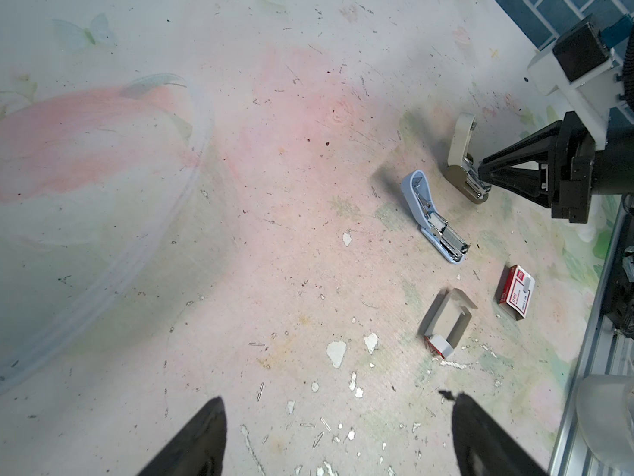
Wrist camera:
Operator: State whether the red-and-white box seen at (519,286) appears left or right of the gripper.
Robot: right
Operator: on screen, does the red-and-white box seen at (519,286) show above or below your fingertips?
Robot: above
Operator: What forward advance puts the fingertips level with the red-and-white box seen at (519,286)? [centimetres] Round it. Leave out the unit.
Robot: 21
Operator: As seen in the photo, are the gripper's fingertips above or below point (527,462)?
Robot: above
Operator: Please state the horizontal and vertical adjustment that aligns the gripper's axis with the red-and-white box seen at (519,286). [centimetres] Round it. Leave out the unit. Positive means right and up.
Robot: [21, -11]
